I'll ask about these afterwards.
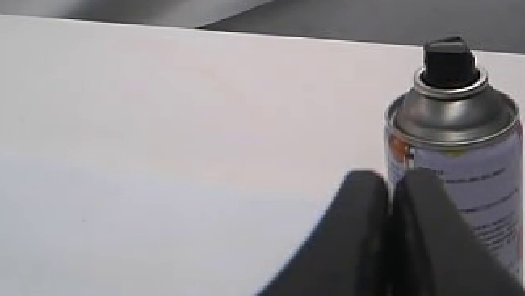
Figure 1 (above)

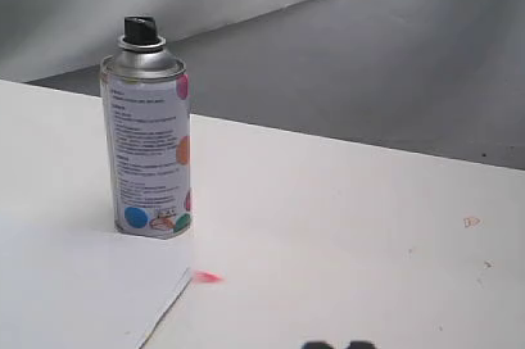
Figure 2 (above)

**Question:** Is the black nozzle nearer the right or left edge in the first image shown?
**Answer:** Right.

